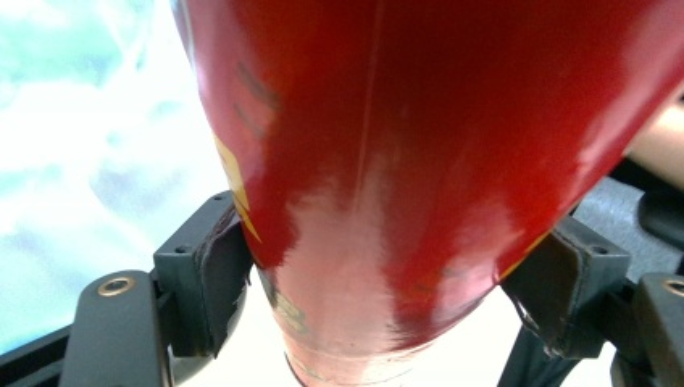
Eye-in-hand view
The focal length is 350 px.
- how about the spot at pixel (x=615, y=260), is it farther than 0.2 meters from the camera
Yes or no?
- No.
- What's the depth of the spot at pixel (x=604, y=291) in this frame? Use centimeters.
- 7.3 centimeters from the camera.
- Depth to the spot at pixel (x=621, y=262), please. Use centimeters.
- 7.2 centimeters.
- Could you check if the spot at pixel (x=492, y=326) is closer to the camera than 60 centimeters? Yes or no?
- Yes.
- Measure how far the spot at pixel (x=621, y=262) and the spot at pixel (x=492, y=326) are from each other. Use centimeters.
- ~32.9 centimeters
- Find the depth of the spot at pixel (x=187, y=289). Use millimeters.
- The spot at pixel (x=187, y=289) sits about 71 millimeters away.
